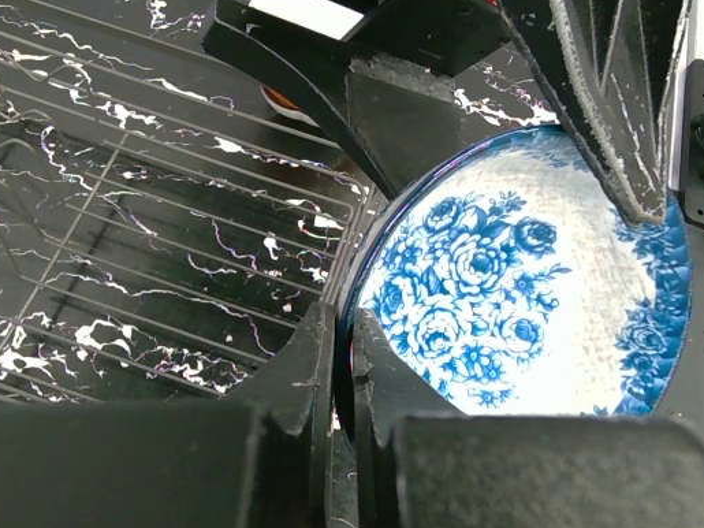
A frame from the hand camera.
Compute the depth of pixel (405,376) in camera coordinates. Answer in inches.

It's about 3.8 inches away.

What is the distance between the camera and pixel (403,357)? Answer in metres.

Around 0.106 metres.

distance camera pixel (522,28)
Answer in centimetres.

12.4 centimetres from the camera.

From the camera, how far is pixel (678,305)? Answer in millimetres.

167 millimetres.

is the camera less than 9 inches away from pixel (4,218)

Nope

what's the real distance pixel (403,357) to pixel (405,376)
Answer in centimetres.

I'd say 0.9 centimetres.

